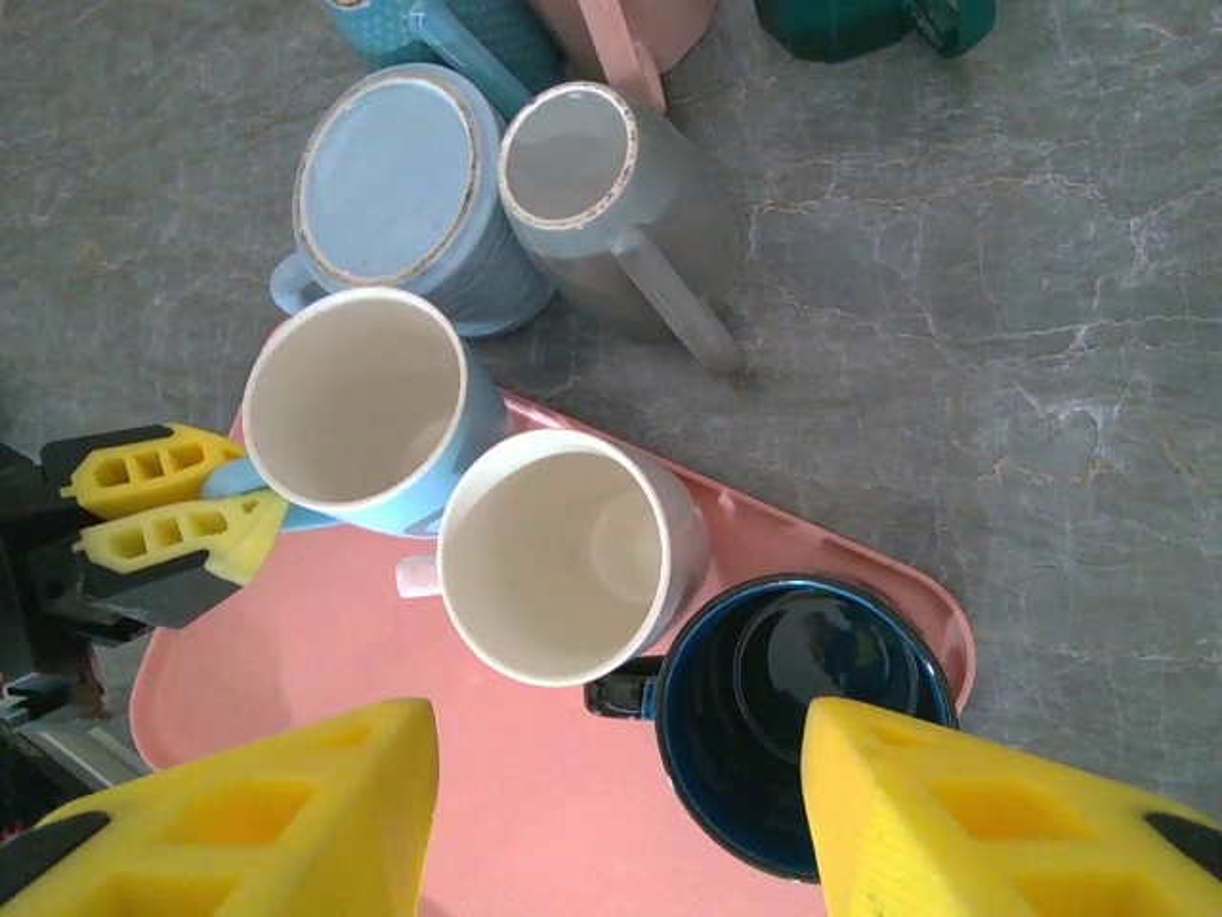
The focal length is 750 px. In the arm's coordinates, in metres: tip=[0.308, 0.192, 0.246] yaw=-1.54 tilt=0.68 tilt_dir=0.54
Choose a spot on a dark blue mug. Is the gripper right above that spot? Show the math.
Dark blue mug: pixel (783, 640)
Spot straight below the gripper: (821, 609)
Error right in the picture ≈ -0.015 m
Error up in the picture ≈ -0.013 m
Picture right, in the arm's axes = (cos(yaw), sin(yaw)) = (cos(-1.54), sin(-1.54)) = (0.031, -1.000)
Picture up, in the arm's axes = (-sin(yaw), cos(yaw)) = (1.000, 0.031)
Move = error right · picture right + error up · picture up = -0.015 · (0.031, -1.000) + (-0.013) · (1.000, 0.031) = (-0.013, 0.015) m
Goal = tip + move = (0.308, 0.192) + (-0.013, 0.015) = (0.295, 0.207) m
Length of the move = √((-0.013)² + 0.015²) = 0.01985 m
Lined up (within 0.02 m)? 0.01985 < 0.02, so yes
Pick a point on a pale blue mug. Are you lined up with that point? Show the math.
Pale blue mug: pixel (493, 39)
Spot straight below the gripper: (821, 609)
Error right in the picture ≈ -0.123 m
Error up in the picture ≈ 0.242 m
Picture right, in the arm's axes = (cos(yaw), sin(yaw)) = (cos(-1.54), sin(-1.54)) = (0.031, -1.000)
Picture up, in the arm's axes = (-sin(yaw), cos(yaw)) = (1.000, 0.031)
Move = error right · picture right + error up · picture up = -0.123 · (0.031, -1.000) + 0.242 · (1.000, 0.031) = (0.238, 0.131) m
Goal = tip + move = (0.308, 0.192) + (0.238, 0.131) = (0.546, 0.323) m
Length of the move = √(0.238² + 0.131²) = 0.272 m
Lined up (within 0.02 m)? 0.272 ≥ 0.02, so no
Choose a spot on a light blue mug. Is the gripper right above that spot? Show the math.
Light blue mug: pixel (371, 409)
Spot straight below the gripper: (821, 609)
Error right in the picture ≈ -0.164 m
Error up in the picture ≈ 0.078 m
Picture right, in the arm's axes = (cos(yaw), sin(yaw)) = (cos(-1.54), sin(-1.54)) = (0.031, -1.000)
Picture up, in the arm's axes = (-sin(yaw), cos(yaw)) = (1.000, 0.031)
Move = error right · picture right + error up · picture up = -0.164 · (0.031, -1.000) + 0.078 · (1.000, 0.031) = (0.073, 0.166) m
Goal = tip + move = (0.308, 0.192) + (0.073, 0.166) = (0.381, 0.358) m
Length of the move = √(0.073² + 0.166²) = 0.181 m
Lined up (within 0.02 m)? 0.181 ≥ 0.02, so no
